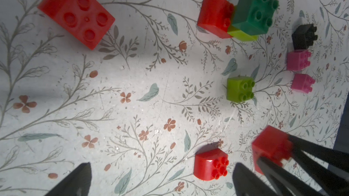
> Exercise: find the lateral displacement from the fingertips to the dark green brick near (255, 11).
From here, 3.5in right.
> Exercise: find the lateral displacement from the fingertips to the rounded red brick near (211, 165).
From here, 2.9in right.
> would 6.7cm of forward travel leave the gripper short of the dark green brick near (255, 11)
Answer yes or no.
Yes.
